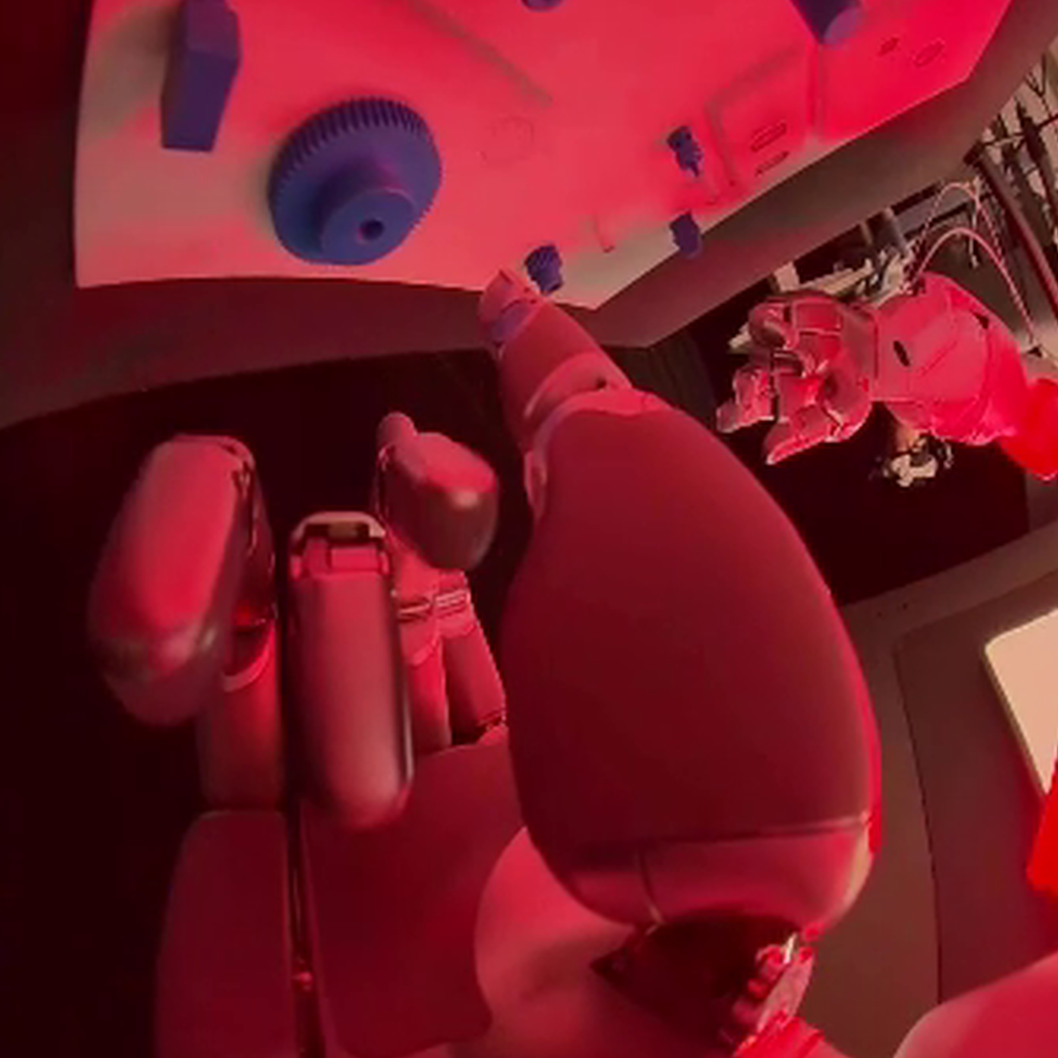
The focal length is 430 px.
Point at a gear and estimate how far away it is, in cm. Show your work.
Position in the image: (352, 178)
Edge pixels: (355, 102), (355, 263)
Size in the image = 263 − 102 = 161 px
Actual size ≈ 4.4 cm
Distance from the camera = focal length × actual size / size in the image = 430 × 4.4 / 161 = 11.8 cm
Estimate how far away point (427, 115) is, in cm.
11.9
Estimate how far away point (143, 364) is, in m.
0.14
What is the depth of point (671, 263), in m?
0.37
